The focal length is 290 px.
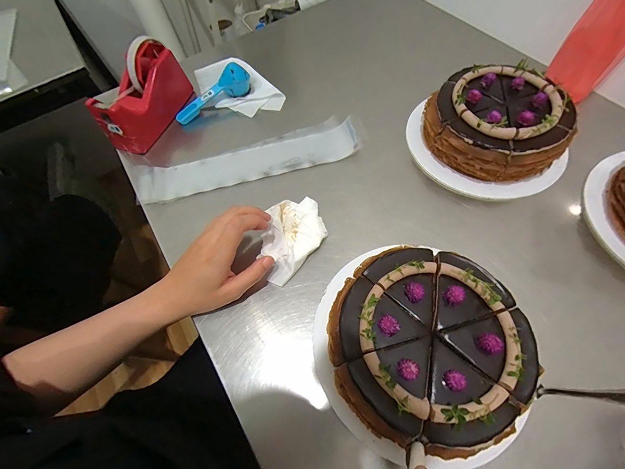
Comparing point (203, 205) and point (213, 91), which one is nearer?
point (203, 205)

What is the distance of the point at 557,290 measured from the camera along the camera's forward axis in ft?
1.044

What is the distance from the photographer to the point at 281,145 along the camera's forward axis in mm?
437

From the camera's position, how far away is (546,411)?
10.45 inches

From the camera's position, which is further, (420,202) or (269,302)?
(420,202)

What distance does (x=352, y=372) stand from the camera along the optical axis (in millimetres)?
247

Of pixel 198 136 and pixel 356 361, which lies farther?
pixel 198 136

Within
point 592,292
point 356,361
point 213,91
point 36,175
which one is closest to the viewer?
point 356,361

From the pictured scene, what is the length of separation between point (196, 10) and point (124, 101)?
986 mm

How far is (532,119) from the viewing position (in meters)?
0.344

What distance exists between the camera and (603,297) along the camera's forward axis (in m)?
0.312

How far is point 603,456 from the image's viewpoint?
9.93 inches

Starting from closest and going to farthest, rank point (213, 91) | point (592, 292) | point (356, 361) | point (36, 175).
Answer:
1. point (356, 361)
2. point (592, 292)
3. point (213, 91)
4. point (36, 175)

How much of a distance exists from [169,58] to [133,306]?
0.378 meters

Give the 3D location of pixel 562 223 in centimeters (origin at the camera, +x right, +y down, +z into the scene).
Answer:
(30.5, -1.3, 35.4)

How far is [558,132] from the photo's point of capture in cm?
34.2

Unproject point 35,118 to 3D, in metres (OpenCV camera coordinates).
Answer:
(-0.560, -0.235, 0.587)

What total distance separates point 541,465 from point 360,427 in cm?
15.6

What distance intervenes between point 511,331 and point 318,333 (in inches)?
6.91

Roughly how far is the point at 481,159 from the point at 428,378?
0.264 metres

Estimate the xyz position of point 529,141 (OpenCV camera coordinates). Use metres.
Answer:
(0.255, -0.108, 0.339)

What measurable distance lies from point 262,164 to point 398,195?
201 millimetres

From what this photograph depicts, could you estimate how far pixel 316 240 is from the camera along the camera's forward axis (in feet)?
1.138
